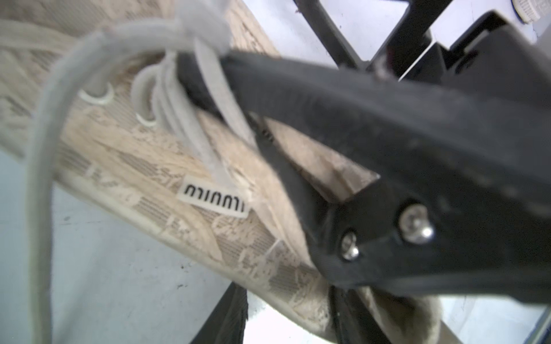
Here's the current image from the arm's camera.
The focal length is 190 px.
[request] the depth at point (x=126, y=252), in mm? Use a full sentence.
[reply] The z-distance from the camera to point (x=126, y=252) is 86 mm.
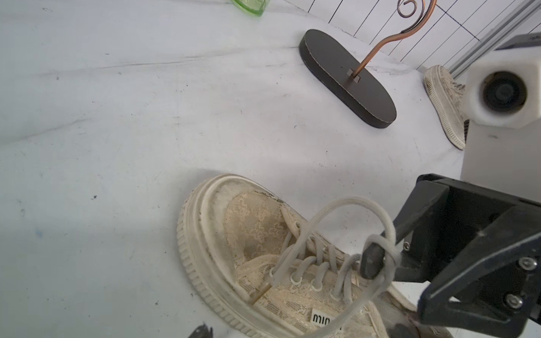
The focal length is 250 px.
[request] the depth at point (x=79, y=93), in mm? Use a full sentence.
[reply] The z-distance from the camera to point (x=79, y=93) is 235 mm.
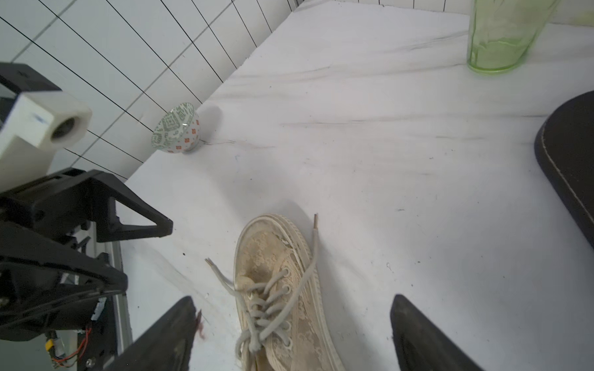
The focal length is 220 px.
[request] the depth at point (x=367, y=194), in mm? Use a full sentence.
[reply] The z-distance from the camera to point (x=367, y=194) is 289 mm.
